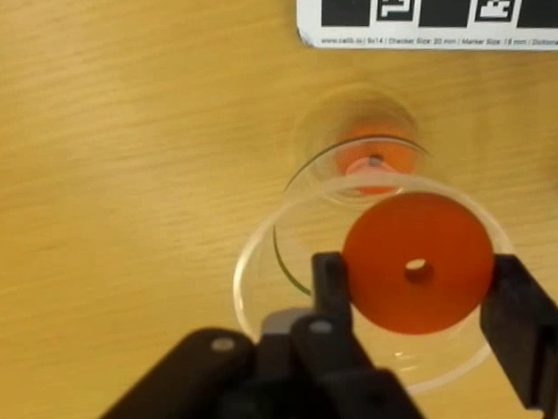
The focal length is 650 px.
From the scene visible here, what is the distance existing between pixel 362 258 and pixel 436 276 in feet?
0.060

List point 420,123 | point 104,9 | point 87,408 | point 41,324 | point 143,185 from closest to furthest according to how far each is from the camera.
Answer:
point 104,9 → point 420,123 → point 143,185 → point 41,324 → point 87,408

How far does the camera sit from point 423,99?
29.1 cm

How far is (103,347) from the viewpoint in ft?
1.254

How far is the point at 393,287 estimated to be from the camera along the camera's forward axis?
0.160m

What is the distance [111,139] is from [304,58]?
0.327 feet

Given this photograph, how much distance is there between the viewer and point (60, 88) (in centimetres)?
29.8

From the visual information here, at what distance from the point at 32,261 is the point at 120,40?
135 mm

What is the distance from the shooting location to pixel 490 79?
0.934 ft

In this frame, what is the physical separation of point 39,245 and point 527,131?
9.80 inches

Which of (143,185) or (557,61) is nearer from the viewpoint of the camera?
(557,61)

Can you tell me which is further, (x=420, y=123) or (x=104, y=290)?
(x=104, y=290)

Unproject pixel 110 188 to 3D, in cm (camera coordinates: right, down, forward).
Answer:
(-8.3, -1.1, 32.4)

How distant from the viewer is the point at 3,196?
1.082ft

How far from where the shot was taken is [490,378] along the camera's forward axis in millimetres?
381

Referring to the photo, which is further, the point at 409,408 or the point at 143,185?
the point at 143,185

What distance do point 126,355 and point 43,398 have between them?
0.067 meters

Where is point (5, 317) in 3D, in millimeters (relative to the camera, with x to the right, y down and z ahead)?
(-153, 61, 373)

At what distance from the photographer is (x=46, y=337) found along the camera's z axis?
380mm

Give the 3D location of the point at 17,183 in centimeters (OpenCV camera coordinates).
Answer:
(-12.8, -1.3, 32.6)

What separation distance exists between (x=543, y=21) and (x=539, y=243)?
0.116 metres

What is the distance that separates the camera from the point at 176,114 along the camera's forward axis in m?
0.302

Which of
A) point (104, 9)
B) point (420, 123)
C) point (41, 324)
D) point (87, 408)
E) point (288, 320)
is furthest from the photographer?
point (87, 408)
